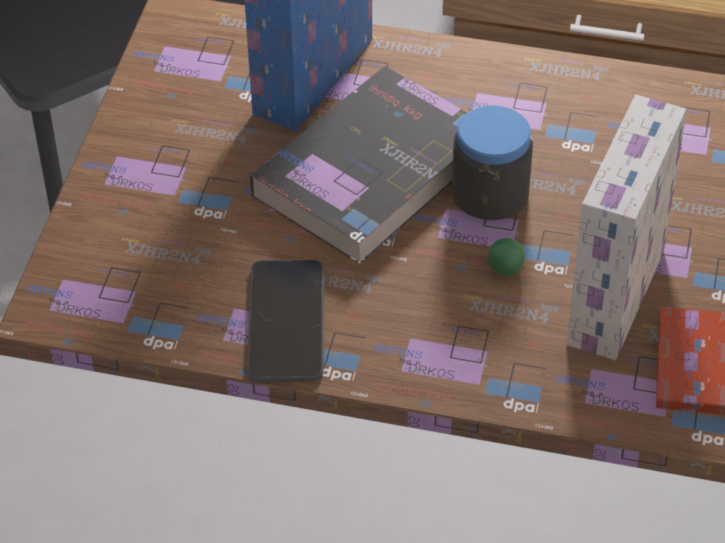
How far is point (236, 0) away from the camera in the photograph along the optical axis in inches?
117.88

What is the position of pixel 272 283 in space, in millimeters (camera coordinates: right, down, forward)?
(-94, 12, 2030)

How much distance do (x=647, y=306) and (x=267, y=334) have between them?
39.5cm

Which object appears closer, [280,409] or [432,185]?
[432,185]

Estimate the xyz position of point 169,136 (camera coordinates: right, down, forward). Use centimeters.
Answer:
(-21.7, -15.2, 218.7)

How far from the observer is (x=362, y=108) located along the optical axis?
2.17 m

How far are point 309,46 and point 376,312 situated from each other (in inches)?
12.75

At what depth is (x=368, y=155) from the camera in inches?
83.34

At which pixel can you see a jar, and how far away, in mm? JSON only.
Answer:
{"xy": [492, 162], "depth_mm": 2029}

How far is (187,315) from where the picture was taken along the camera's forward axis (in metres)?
2.01

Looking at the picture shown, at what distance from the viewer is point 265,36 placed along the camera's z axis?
210.5 centimetres

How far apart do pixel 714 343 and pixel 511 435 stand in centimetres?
23.1

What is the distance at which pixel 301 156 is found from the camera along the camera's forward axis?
2.12 m

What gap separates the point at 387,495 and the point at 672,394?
1072mm

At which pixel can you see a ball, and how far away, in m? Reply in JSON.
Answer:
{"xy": [505, 257], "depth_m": 2.016}

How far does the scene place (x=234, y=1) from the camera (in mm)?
2993

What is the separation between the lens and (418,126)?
2.15 metres

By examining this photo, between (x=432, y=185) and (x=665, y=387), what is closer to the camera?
(x=665, y=387)

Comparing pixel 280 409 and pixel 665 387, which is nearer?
pixel 665 387
